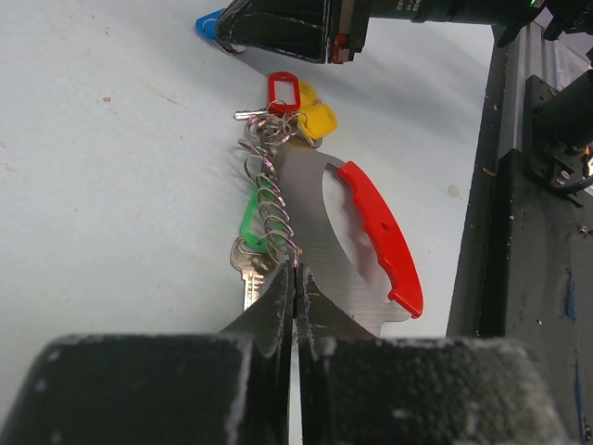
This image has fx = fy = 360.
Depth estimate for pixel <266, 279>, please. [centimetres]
I'd estimate 19.5 centimetres.
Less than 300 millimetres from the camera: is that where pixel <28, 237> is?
Yes
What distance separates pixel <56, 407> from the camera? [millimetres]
30 millimetres, roughly.
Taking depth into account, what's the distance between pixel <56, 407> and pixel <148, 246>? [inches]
Roughly 6.2 inches.
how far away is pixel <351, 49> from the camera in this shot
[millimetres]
I'd say 234 millimetres.
